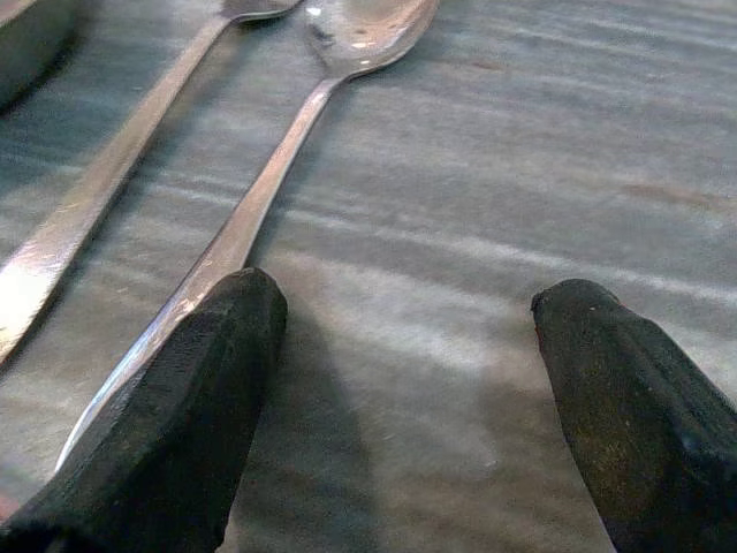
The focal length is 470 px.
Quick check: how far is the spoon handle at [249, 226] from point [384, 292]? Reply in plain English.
My estimate is 3.5 centimeters.
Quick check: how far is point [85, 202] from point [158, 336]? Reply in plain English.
My estimate is 4.0 centimeters.
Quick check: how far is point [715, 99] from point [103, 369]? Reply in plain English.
My estimate is 16.7 centimeters.
